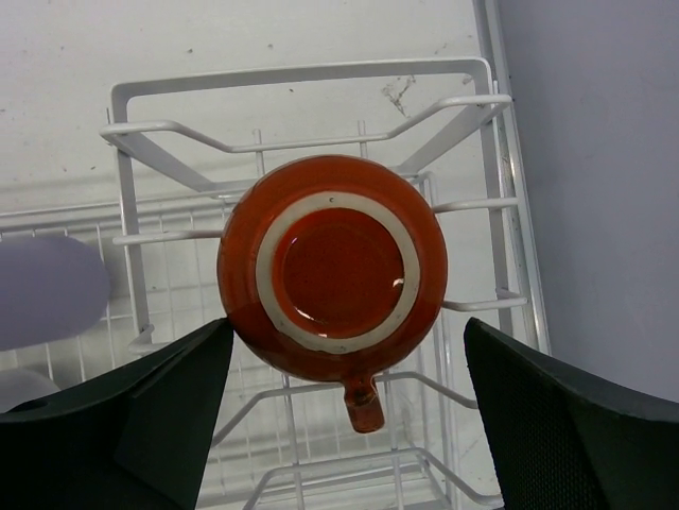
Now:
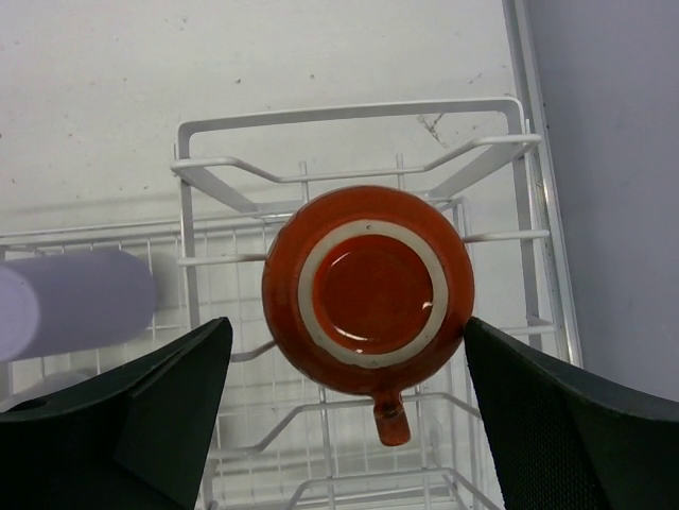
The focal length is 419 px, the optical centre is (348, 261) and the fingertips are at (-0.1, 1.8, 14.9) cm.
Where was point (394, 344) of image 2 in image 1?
[363, 327]
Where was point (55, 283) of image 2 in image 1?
out of view
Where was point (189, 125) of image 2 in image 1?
[125, 87]
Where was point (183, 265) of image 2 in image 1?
[123, 243]
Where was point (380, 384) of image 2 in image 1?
[350, 369]
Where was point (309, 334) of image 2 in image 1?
[270, 319]
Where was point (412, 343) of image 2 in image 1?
[382, 325]
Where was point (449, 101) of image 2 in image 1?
[415, 61]
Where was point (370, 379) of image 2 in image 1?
[339, 365]
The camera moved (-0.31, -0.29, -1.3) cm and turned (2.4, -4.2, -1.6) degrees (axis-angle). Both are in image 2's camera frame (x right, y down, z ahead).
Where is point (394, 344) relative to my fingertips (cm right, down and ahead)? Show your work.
Same point in image 1: (363, 327)
Lens distortion: small
Without the rotation = (363, 327) rotated by (-2.4, 4.2, 1.6) degrees = (392, 346)
Shift in x = 392 - 394 = -2 px, too small to triangulate
Depth ≈ 14.4 cm
Right of the camera = (x - centre x) × depth / focal length = (394 - 348) × 14.4 / 419 = 1.6 cm
Down from the camera = (y - centre y) × depth / focal length = (344 - 261) × 14.4 / 419 = 2.9 cm
From the fingertips = (right, down, depth) - fingertips = (1.6, 2.9, 14.4) - (-0.1, 1.8, 14.9) = (1.7, 1.1, -0.5) cm
Would the fingertips close on that exact spot? yes
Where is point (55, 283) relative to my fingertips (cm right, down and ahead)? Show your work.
Same point in image 1: out of view, so can't triangulate
Depth ≈ 26.4 cm
Right of the camera ≈ -18.7 cm
Down from the camera ≈ 1.4 cm
From the fingertips = (right, down, depth) - fingertips = (-18.7, 1.4, 26.4) - (-0.1, 1.8, 14.9) = (-18.6, -0.4, 11.5) cm
Would the fingertips close on that exact spot? no
